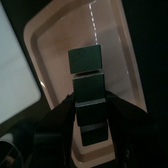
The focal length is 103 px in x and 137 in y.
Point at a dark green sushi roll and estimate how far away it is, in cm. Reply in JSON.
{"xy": [86, 60], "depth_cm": 10.1}
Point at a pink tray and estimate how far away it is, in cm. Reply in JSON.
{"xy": [115, 53], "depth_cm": 17.7}
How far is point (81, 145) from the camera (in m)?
0.21
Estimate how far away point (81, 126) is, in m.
0.11
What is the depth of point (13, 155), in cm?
17.4
